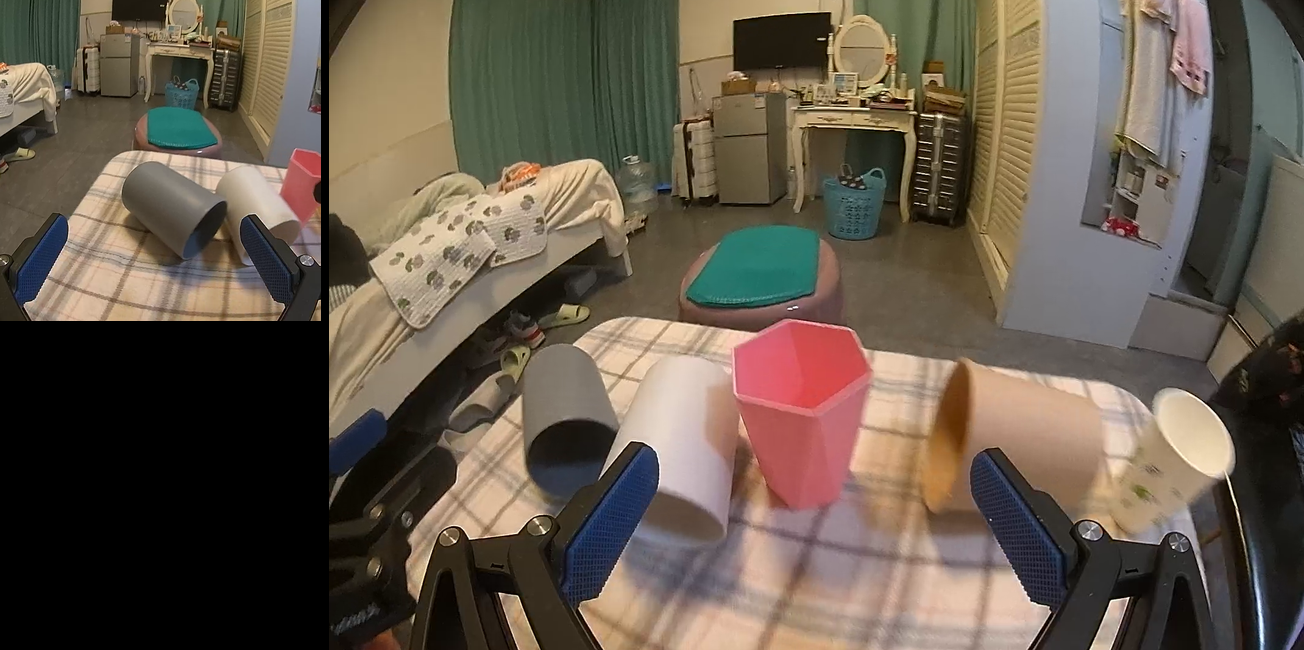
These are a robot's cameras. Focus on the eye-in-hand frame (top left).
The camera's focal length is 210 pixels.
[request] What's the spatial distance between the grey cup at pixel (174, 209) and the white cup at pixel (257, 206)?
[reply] Approx. 3.2 inches
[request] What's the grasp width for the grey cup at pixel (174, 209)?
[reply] Approx. 2.5 inches
